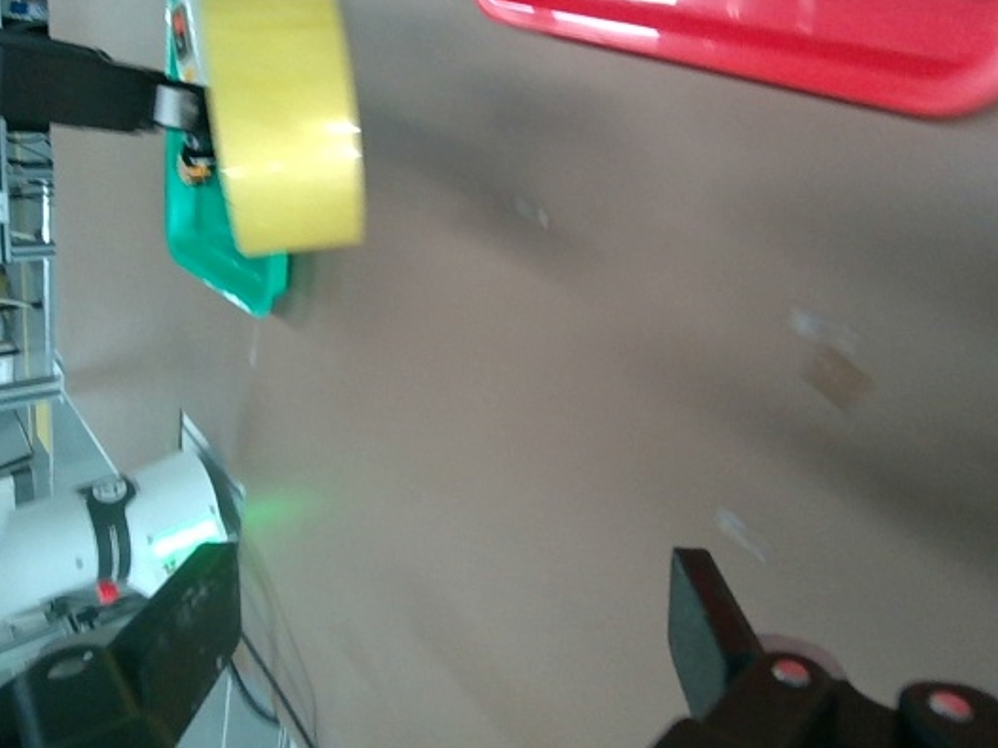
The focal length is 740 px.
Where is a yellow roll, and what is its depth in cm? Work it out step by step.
Position in the image: (281, 86)
Endpoints: (210, 122), (355, 106)
Size in pixels = sqrt((355 - 210)^2 + (122 - 106)^2) = 146 px
True size ≈ 5.7 cm
Distance = focal length * true size / size in pixels = 740 * 5.7 / 146 = 28.9 cm
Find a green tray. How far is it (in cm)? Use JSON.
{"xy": [199, 241], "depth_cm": 86.5}
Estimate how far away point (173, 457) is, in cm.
97.1
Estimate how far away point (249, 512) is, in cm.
89.3
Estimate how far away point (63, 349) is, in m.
1.408
